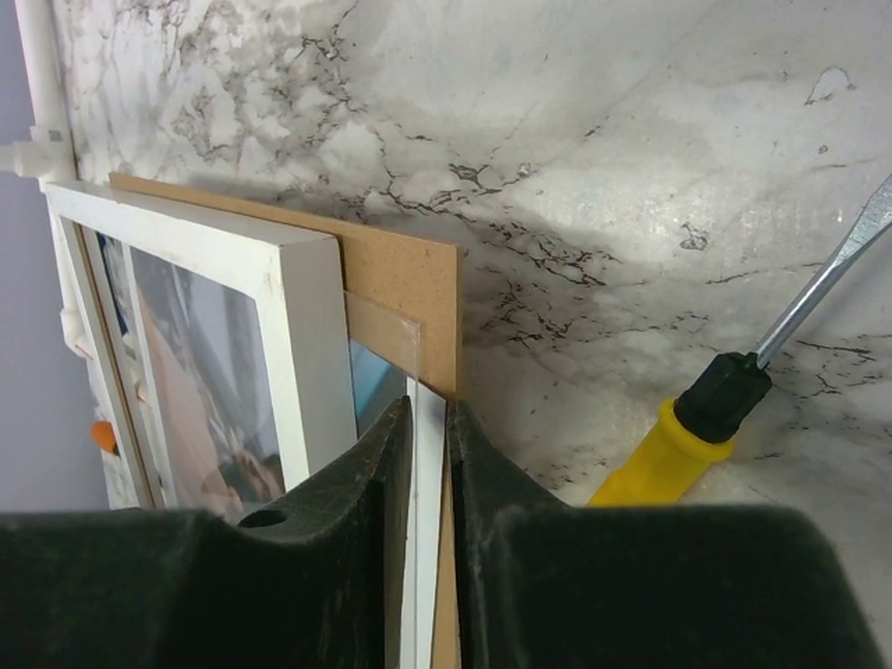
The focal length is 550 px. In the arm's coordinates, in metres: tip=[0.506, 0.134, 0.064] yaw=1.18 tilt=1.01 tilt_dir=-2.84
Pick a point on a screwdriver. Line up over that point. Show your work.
Screwdriver: at (694, 428)
Spot straight below the gripper: (532, 380)
Gap right in the picture ≈ 0.059 m
Gap up in the picture ≈ 0.001 m
Picture right, in the arm's axes = (cos(yaw), sin(yaw)) = (cos(1.18), sin(1.18)) = (0.381, 0.925)
Picture up, in the arm's axes = (-sin(yaw), cos(yaw)) = (-0.925, 0.381)
Move = gap right * picture right + gap up * picture up = 0.059 * (0.381, 0.925) + 0.001 * (-0.925, 0.381) = (0.022, 0.055) m
Goal = tip + move = (0.506, 0.134) + (0.022, 0.055) = (0.528, 0.189) m
Length of the move = sqrt(0.022^2 + 0.055^2) = 0.059 m
Lined up before the move (within 0.02 m)? 0.059 >= 0.02, so no
